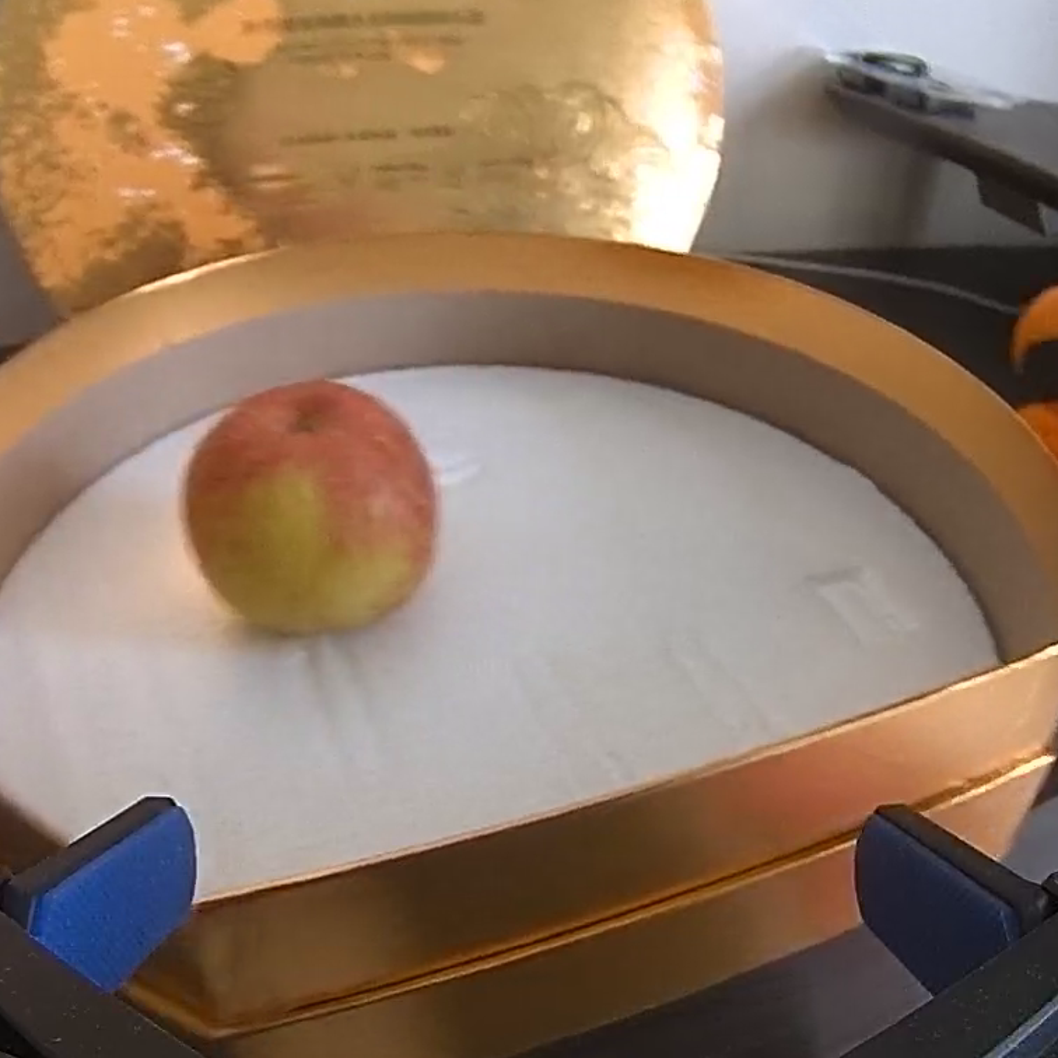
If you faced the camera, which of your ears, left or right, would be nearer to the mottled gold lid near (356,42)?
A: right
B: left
A
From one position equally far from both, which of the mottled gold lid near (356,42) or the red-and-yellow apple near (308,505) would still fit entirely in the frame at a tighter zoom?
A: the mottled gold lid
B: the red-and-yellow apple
B
